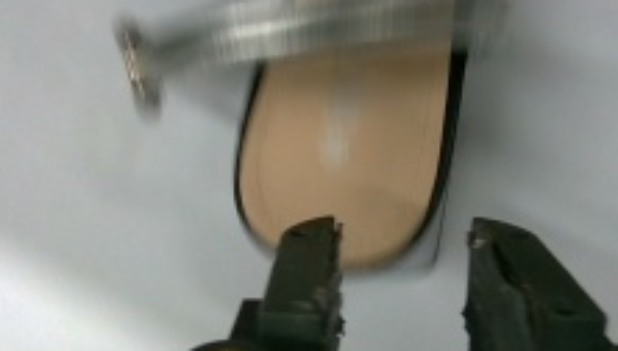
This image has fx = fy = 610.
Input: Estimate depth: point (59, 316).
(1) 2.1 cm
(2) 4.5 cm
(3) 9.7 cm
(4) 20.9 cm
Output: (4)
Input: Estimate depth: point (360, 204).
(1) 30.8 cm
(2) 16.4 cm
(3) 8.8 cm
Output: (2)
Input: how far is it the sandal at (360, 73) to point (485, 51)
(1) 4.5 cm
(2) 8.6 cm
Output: (1)
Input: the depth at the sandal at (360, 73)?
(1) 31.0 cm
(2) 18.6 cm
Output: (2)
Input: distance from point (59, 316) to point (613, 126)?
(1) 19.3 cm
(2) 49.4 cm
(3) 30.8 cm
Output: (1)
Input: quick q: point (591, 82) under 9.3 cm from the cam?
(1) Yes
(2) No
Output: (2)
